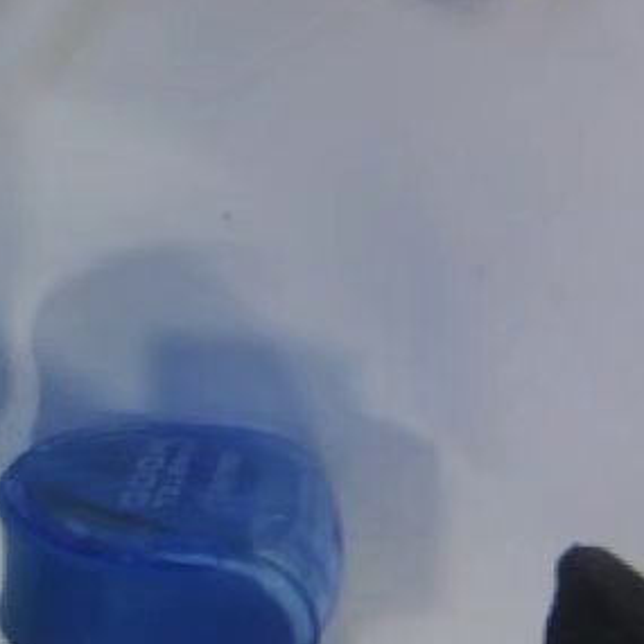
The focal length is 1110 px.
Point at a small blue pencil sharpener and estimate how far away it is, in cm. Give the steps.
Position in the image: (175, 552)
Opposite edges: (7, 563), (340, 563)
Size in the image = 340 - 7 = 333 px
Real size: about 3.6 cm
Distance = focal length * real size / size in the image = 1110 * 3.6 / 333 = 12.0 cm
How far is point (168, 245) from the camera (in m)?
0.14
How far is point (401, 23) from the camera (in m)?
0.13
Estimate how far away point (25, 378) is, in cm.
14.2
